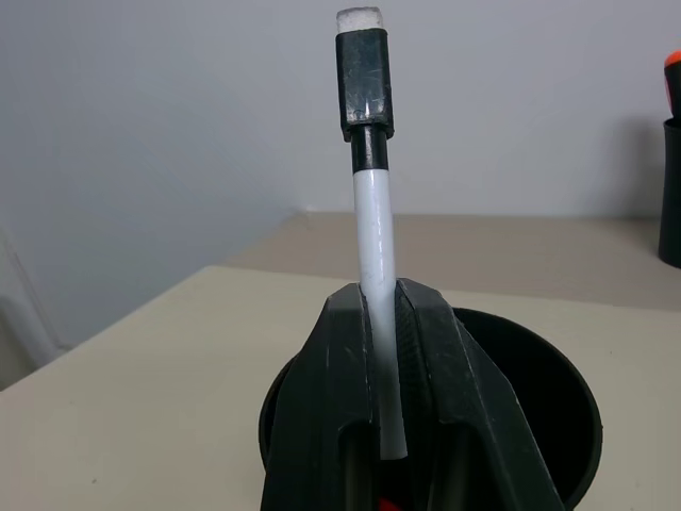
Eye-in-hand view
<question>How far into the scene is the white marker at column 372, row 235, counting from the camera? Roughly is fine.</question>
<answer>Close to 10 cm.</answer>
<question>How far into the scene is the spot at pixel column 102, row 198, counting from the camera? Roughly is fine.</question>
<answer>Close to 81 cm.</answer>
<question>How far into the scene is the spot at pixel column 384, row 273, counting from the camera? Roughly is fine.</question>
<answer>Close to 9 cm.</answer>
